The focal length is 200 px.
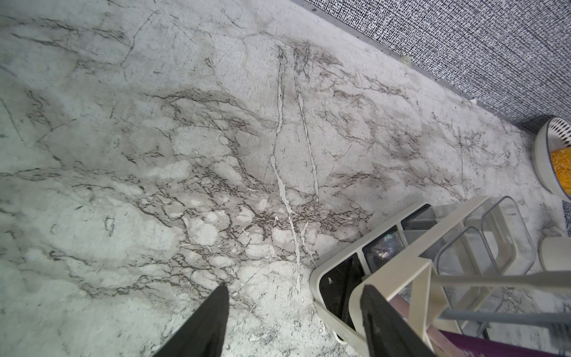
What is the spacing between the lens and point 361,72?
0.328m

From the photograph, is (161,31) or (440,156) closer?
(161,31)

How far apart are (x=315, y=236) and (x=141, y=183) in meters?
0.196

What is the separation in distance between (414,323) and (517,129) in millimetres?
620

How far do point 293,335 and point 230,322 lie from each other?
0.071m

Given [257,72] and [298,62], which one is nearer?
[257,72]

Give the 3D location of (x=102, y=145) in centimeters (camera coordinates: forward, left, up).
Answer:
(19.0, 18.1, 3.2)

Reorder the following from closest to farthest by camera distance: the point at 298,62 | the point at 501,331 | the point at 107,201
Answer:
1. the point at 107,201
2. the point at 298,62
3. the point at 501,331

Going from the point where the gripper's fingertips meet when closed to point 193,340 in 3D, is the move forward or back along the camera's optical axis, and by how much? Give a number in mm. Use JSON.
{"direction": "back", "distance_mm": 32}

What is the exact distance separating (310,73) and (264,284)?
10.69 inches

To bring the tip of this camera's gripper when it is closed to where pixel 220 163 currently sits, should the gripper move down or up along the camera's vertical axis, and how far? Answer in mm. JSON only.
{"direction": "up", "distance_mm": 70}

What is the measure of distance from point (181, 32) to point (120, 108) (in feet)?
0.363

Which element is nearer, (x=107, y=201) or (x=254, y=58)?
(x=107, y=201)

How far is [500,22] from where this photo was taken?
13.09 inches

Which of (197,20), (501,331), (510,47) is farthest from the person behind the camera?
(510,47)

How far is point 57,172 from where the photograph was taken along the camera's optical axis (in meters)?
0.175

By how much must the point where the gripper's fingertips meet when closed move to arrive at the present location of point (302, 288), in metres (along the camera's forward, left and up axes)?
(0.138, -0.013, -0.066)

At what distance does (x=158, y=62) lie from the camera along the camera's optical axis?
221 millimetres

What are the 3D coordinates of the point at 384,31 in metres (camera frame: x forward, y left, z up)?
(0.365, -0.170, 0.259)

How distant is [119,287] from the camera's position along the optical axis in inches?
6.96

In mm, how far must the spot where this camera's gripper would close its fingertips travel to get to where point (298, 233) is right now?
149

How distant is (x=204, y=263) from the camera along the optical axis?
8.00 inches

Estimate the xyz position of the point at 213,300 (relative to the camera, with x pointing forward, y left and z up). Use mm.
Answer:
(81, 32, -45)

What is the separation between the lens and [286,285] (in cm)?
22.8

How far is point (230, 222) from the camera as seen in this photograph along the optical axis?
8.61 inches

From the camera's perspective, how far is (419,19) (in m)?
0.344

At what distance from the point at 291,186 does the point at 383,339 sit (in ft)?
0.619
